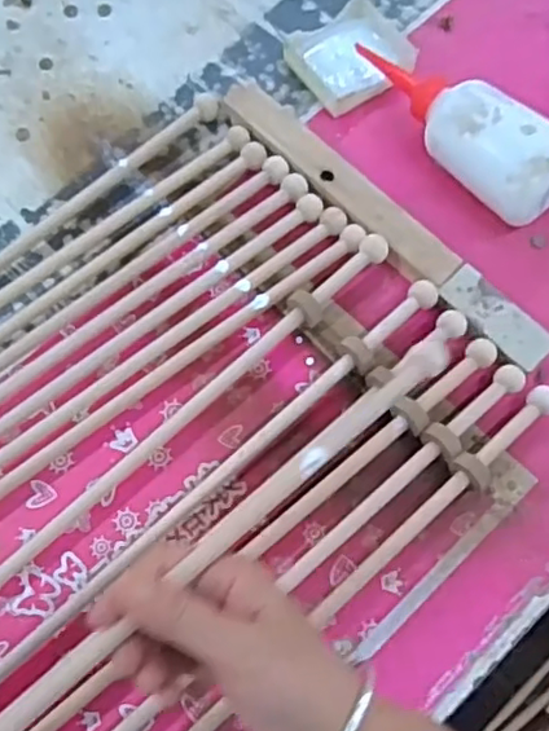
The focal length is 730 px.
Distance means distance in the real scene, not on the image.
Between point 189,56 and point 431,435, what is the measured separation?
1.155ft

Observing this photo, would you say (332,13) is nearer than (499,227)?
No

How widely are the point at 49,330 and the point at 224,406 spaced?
0.433 ft

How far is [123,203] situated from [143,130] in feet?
0.22

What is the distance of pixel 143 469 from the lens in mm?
467

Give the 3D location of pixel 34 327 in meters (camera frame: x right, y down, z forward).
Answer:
(-0.166, -0.023, 0.501)

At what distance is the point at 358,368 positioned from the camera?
48.5 centimetres

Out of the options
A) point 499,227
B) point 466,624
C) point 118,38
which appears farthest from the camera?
point 118,38

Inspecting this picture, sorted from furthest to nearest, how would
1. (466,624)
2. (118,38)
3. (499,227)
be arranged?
(118,38), (499,227), (466,624)

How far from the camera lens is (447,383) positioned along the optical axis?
1.615ft

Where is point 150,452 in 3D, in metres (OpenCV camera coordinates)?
(-0.082, 0.059, 0.471)

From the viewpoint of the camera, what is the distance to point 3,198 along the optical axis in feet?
1.78

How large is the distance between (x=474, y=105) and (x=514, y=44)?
13.0 cm

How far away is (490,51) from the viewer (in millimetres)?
609

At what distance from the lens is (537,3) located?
24.89 inches

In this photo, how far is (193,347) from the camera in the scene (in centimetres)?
49.9

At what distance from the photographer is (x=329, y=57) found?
0.58 metres

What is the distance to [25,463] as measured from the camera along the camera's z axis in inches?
18.22

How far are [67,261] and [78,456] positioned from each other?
0.14 metres

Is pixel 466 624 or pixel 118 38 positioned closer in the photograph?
pixel 466 624

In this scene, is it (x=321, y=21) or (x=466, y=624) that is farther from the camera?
(x=321, y=21)

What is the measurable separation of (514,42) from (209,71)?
234 mm

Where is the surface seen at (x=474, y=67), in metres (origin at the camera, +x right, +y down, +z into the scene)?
(0.146, -0.215, 0.597)
